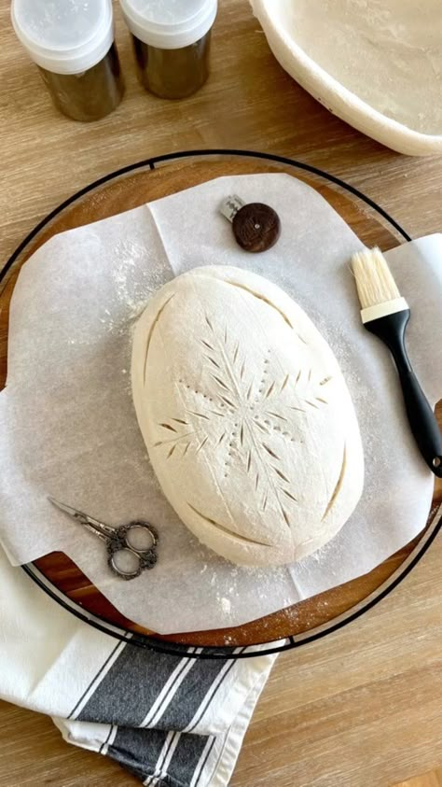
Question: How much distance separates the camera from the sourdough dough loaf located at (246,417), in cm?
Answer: Around 85 cm.

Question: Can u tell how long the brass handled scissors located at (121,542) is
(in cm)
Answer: Probably 10 cm.

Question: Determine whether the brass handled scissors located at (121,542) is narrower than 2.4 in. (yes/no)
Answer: yes

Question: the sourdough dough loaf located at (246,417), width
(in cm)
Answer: Somewhere near 16 cm.

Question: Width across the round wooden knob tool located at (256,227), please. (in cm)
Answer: About 4 cm, judging by the image.

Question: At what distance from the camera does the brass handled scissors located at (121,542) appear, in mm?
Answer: Approximately 878 mm.

